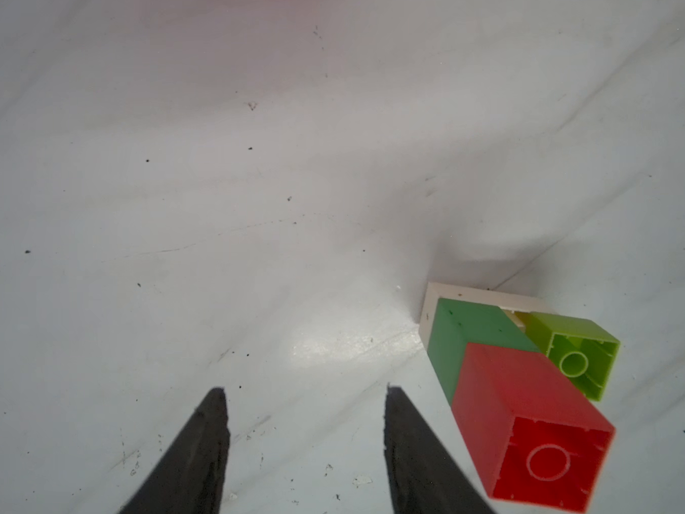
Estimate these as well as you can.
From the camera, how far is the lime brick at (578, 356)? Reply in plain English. About 16.3 cm.
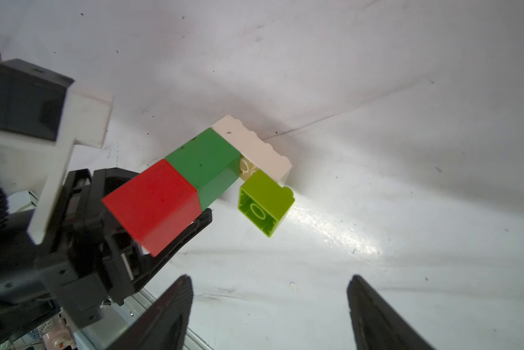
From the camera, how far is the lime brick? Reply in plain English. About 12.6 cm.
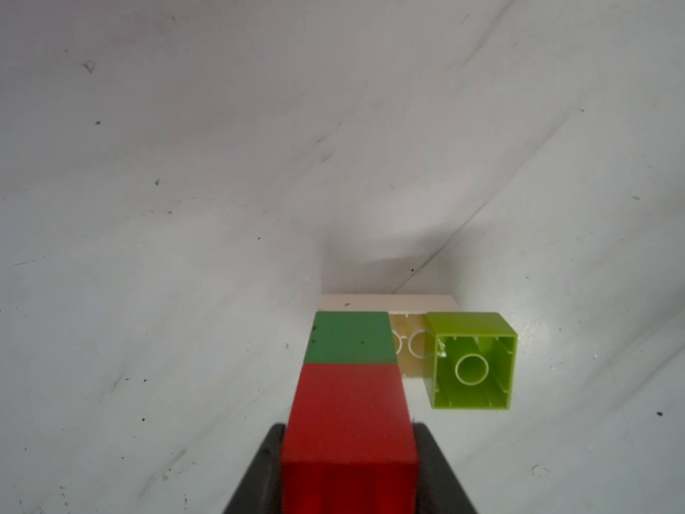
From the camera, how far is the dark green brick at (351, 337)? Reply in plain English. About 12.1 cm.
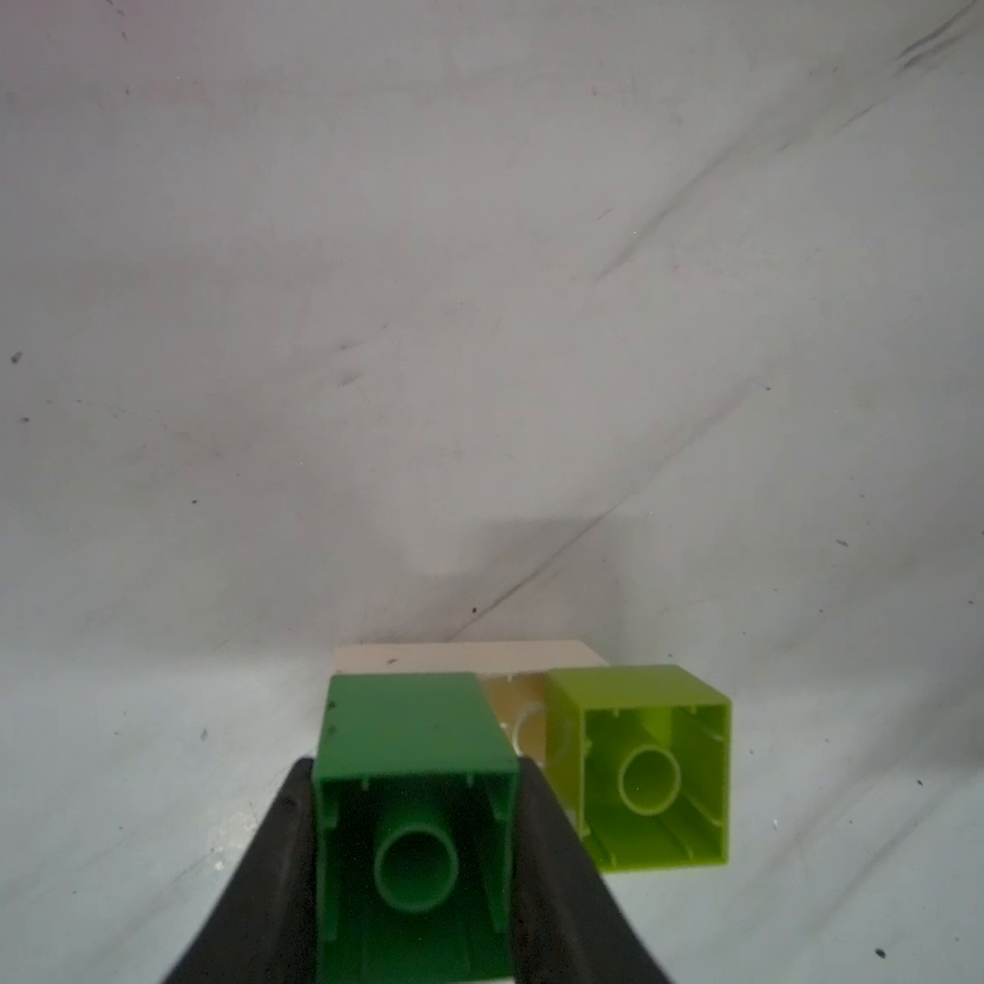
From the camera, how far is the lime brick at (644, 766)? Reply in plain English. About 11.0 cm.
